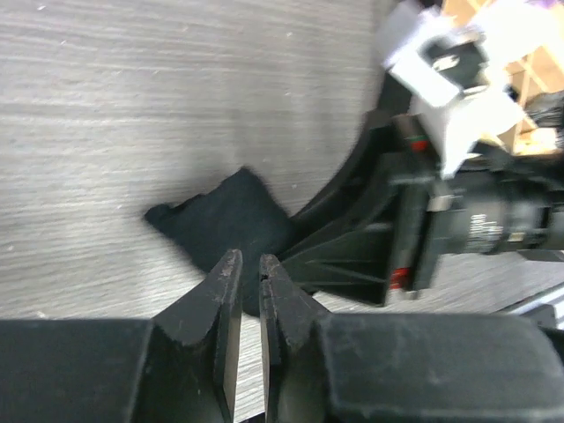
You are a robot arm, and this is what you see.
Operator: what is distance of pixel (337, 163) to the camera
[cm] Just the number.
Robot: 34.8
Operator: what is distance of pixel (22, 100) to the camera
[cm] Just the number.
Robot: 21.0
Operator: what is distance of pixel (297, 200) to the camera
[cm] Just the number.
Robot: 32.0
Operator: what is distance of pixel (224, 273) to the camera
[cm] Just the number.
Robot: 11.6
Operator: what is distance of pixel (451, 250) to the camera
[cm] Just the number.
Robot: 21.7
